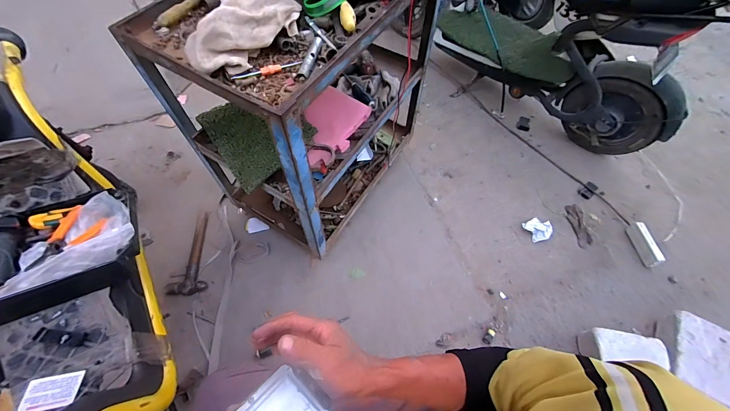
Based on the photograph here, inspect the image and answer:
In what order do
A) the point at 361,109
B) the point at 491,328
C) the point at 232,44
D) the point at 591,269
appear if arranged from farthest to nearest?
1. the point at 591,269
2. the point at 491,328
3. the point at 361,109
4. the point at 232,44

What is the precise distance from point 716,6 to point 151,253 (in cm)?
179.4

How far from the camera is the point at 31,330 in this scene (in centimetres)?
57.9

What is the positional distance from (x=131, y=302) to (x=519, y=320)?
1068mm

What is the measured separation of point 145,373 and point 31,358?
0.193 m

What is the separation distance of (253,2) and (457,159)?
1.001 meters

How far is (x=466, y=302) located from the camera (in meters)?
1.024

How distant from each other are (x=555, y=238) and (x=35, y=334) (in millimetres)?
1461

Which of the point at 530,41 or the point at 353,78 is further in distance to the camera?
the point at 530,41

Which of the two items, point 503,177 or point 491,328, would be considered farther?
point 503,177

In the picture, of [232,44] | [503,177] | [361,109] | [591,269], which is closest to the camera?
[232,44]

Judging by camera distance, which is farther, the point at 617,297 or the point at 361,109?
the point at 617,297

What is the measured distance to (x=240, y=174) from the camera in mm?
750

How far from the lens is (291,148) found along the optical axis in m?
0.539

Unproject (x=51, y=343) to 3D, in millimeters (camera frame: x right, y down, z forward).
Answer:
(-579, 255, 571)

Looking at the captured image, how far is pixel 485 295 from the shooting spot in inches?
41.24

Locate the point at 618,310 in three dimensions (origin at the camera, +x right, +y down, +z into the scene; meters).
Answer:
(0.835, 0.344, 1.017)

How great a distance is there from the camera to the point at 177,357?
88.1cm

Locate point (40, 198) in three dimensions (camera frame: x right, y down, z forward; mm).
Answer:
(-753, -16, 718)

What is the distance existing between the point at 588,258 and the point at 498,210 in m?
0.349

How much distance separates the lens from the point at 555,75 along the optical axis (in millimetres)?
1241

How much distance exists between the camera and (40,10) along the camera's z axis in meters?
1.436

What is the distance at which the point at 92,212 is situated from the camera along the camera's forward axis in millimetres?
642
